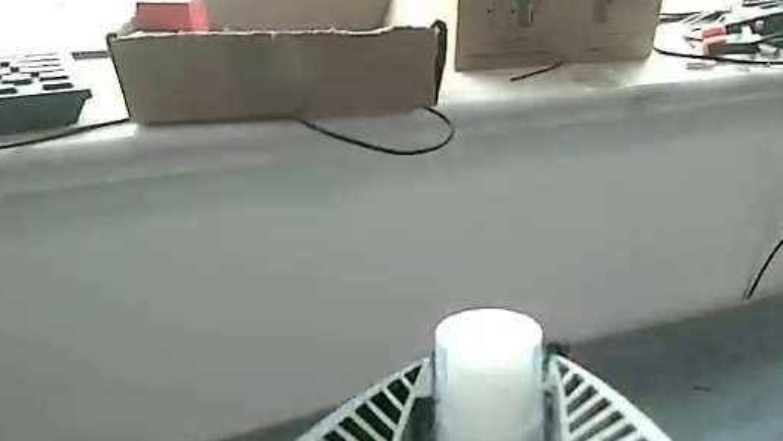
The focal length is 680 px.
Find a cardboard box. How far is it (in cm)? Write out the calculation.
Location: (319, 53)
Opposite edges: (115, 63), (445, 47)
Size in the image = sqrt((445 - 115)**2 + (63 - 47)**2) = 330 px
Physical size ~ 18.4 cm
Depth = focal length * physical size / size in the image = 680 * 18.4 / 330 = 37.9 cm
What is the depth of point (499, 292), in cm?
59.2
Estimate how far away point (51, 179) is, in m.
0.393
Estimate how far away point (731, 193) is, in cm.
64.6
